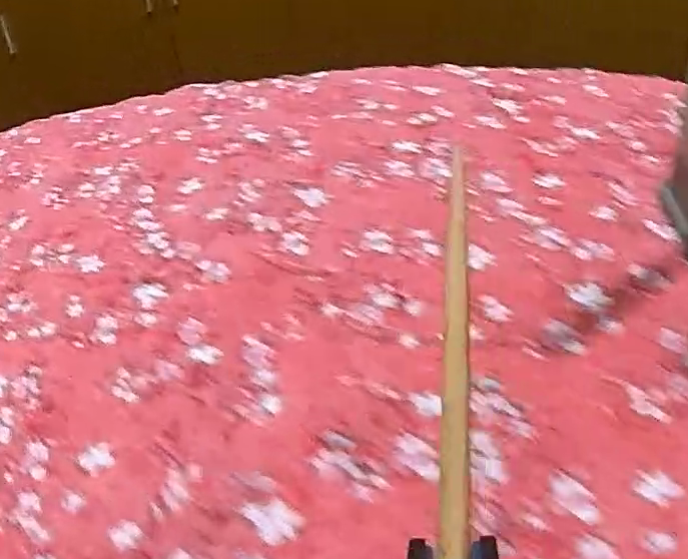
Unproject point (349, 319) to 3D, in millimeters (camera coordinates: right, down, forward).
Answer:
(1, 12, 182)

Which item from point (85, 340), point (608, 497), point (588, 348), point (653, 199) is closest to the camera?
point (608, 497)

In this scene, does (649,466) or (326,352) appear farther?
(326,352)

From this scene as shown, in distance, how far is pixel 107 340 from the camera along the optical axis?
19.3 cm

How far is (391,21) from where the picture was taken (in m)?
1.239

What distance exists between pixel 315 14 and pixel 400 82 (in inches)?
41.24

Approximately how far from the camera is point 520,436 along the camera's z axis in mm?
143

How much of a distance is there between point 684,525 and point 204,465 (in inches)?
4.66

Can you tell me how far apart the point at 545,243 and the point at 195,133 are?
18.0cm

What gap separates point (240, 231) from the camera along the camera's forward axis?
0.225m

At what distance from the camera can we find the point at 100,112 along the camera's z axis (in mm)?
345

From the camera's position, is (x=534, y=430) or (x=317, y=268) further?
(x=317, y=268)

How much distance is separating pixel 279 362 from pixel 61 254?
0.408 ft

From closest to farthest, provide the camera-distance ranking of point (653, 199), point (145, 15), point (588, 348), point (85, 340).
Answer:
point (588, 348)
point (85, 340)
point (653, 199)
point (145, 15)

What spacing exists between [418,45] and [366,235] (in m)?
1.180

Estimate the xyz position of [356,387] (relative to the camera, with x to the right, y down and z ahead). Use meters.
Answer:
(0.003, 0.028, 0.162)

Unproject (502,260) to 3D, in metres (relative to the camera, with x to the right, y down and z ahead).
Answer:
(0.050, -0.007, 0.194)

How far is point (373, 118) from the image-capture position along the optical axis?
28.0 centimetres

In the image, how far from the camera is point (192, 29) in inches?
49.76

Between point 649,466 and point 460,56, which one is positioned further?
point 460,56

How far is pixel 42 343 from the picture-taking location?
0.643 ft

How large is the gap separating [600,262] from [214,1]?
1.250 m

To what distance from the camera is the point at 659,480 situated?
12.7 cm
